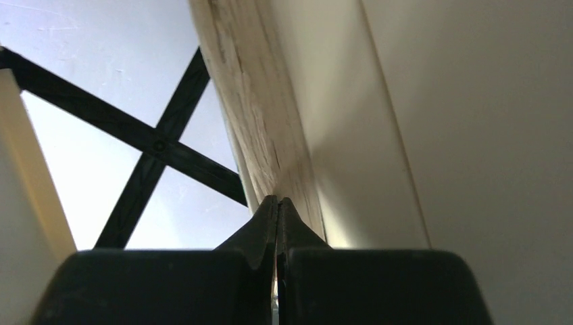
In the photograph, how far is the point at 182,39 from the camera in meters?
0.426

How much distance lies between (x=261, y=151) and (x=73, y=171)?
44.6 cm

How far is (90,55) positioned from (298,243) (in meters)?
0.449

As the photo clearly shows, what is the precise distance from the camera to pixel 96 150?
0.463 m

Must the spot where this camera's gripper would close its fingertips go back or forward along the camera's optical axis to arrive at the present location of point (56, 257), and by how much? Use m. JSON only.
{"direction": "forward", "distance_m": 0.107}

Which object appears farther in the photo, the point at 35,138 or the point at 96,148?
the point at 96,148

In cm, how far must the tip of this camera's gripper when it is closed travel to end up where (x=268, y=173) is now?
1.8

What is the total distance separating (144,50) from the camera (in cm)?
41.7

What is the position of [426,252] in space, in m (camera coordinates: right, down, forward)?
(0.016, 0.010, 0.033)

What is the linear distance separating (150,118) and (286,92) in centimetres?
37.7

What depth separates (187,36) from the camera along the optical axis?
0.426 meters

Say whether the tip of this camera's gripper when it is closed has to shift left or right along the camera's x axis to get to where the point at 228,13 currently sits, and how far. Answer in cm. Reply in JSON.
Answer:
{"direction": "left", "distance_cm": 2.6}

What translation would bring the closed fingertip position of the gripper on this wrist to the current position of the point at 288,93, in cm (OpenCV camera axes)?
(0.6, -5.8, 0.9)

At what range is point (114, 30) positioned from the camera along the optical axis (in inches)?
15.52

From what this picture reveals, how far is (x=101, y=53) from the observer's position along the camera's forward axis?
402 millimetres

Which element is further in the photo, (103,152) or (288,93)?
(103,152)

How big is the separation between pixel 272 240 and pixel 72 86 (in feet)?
0.904

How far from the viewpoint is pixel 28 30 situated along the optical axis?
36.5 cm

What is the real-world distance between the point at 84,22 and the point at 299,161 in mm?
396

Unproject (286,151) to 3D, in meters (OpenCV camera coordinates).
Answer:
(0.002, -0.008, 0.158)

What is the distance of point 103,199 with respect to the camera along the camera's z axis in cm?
50.6

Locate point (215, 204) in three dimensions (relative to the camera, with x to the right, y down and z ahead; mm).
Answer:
(-136, 77, 593)

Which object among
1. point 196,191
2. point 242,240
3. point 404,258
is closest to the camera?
point 404,258

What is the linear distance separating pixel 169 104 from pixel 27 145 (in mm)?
125

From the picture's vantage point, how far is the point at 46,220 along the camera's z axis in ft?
0.837

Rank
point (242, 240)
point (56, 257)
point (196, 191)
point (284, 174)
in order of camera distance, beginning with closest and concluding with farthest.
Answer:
point (242, 240), point (284, 174), point (56, 257), point (196, 191)

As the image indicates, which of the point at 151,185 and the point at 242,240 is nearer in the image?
the point at 242,240
